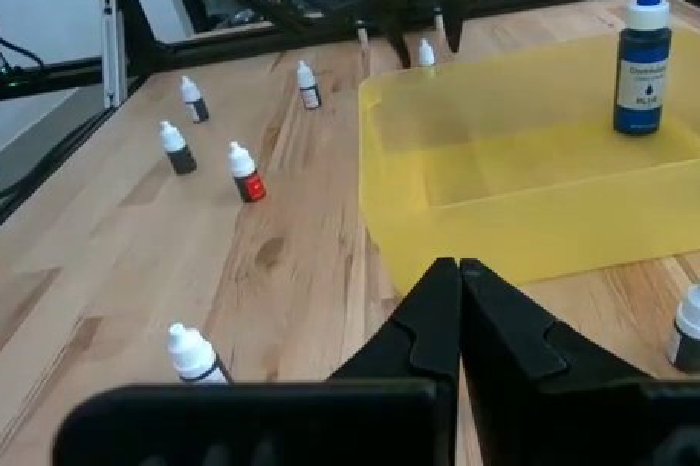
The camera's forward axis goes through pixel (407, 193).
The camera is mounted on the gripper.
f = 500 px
Query: Output the position of the taller blue bottle minus the position of the fingertips, along camera axes x right, y down, z forward, in mm.
Result: (153, -121, 239)
